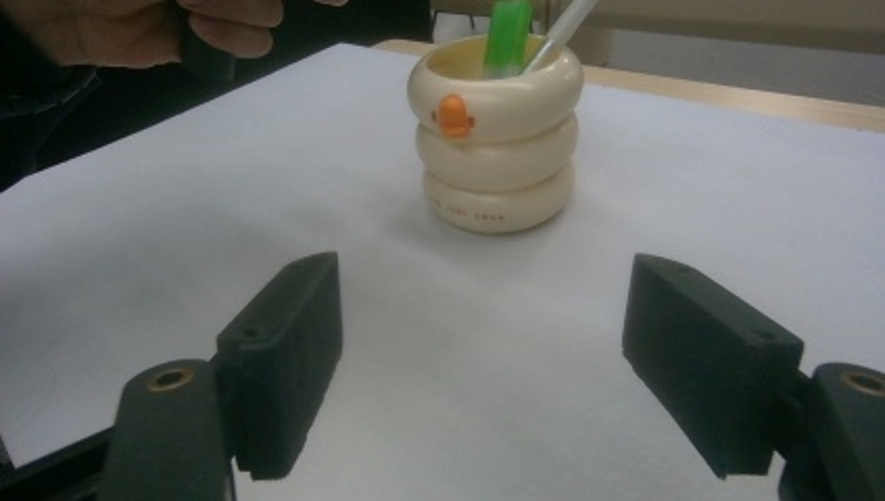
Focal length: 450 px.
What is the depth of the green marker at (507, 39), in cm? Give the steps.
Actual size ~ 2.1 cm
Edges: (490, 36), (525, 42)
Apparent size = sqrt((525 - 490)**2 + (42 - 36)**2) = 36 px
Depth = focal length * actual size / apparent size = 450 * 2.1 / 36 = 26.2 cm
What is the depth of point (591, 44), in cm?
200.3
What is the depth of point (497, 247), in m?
0.287
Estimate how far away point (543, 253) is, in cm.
27.8
